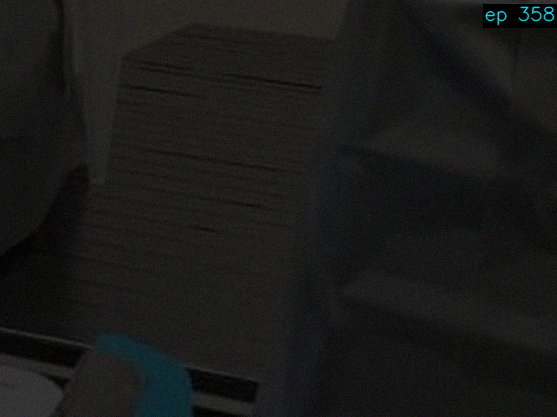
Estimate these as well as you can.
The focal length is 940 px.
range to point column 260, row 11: 921 mm
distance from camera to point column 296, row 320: 219 mm
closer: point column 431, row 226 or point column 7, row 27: point column 431, row 226
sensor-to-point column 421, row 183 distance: 198 mm
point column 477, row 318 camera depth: 205 mm
